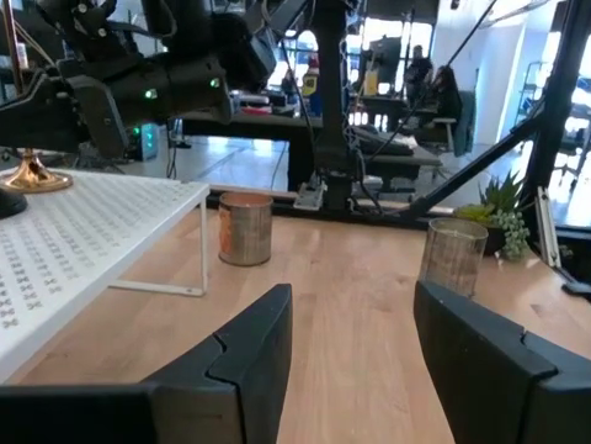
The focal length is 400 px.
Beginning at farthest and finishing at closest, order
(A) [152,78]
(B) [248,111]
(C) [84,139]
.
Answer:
(B) [248,111] → (A) [152,78] → (C) [84,139]

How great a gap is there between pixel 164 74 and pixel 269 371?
1.068 ft

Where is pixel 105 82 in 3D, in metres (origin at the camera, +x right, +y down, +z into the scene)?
(-0.150, -0.110, 0.320)

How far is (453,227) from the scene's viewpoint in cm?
54.4

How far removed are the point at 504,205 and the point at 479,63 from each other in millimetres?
4697

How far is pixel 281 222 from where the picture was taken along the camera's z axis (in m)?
0.752

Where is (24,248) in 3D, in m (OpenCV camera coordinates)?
(-0.178, 0.017, 0.268)

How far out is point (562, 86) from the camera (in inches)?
25.59

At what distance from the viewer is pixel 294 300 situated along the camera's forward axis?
49.3 cm

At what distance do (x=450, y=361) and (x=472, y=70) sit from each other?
533.3 centimetres

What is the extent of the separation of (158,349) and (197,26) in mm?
297

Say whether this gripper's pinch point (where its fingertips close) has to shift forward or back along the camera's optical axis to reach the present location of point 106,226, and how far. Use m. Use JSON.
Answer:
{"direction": "forward", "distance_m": 0.203}

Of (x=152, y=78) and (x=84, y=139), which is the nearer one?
(x=84, y=139)

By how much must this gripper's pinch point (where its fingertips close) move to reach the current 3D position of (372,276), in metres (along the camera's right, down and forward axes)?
(0.095, 0.058, 0.456)

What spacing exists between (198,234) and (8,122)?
38.6cm

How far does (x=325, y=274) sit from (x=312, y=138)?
55.2 cm

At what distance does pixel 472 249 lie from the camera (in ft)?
1.621

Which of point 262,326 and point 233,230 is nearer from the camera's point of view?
point 262,326

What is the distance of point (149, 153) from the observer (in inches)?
179.65

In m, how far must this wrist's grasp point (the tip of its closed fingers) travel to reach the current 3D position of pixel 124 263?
0.206

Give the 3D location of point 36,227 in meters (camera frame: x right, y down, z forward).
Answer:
(-0.192, 0.004, 0.303)

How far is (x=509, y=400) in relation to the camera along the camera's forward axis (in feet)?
0.203

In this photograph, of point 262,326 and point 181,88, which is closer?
point 262,326

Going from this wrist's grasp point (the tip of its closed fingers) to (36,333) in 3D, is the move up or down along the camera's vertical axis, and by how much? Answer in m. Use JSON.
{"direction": "down", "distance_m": 0.032}

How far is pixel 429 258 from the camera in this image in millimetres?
527

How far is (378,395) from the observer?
1.141 feet

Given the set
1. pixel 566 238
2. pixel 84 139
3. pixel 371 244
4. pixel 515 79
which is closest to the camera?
pixel 84 139
